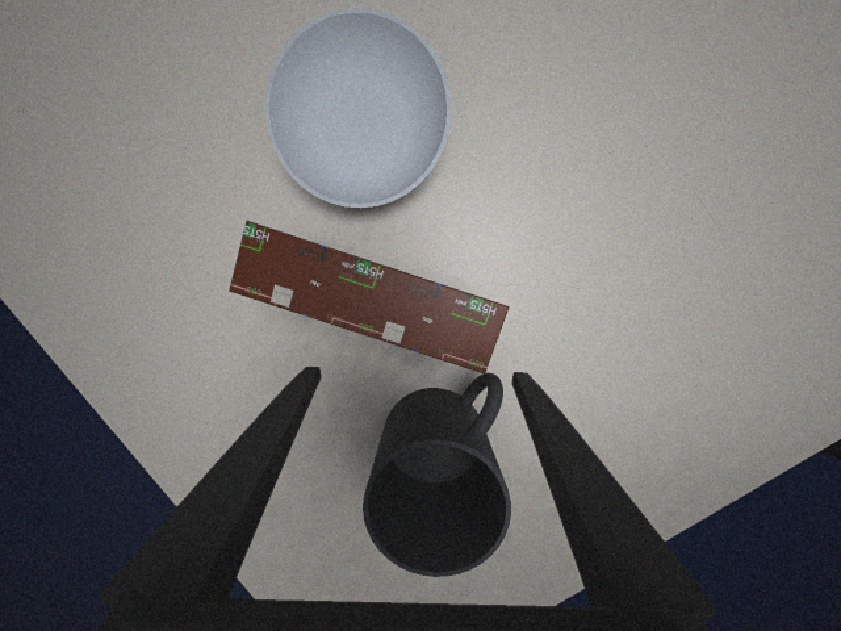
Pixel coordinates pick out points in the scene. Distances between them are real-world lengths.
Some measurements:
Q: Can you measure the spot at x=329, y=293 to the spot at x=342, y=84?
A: 176 millimetres.
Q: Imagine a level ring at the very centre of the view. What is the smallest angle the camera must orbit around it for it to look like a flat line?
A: 83°.
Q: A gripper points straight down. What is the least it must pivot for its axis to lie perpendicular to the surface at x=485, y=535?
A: 90°.
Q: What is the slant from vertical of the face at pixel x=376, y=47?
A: 48°.
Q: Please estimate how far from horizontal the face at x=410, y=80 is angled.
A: 36°.
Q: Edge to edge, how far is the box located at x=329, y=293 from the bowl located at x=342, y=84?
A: 30 millimetres.
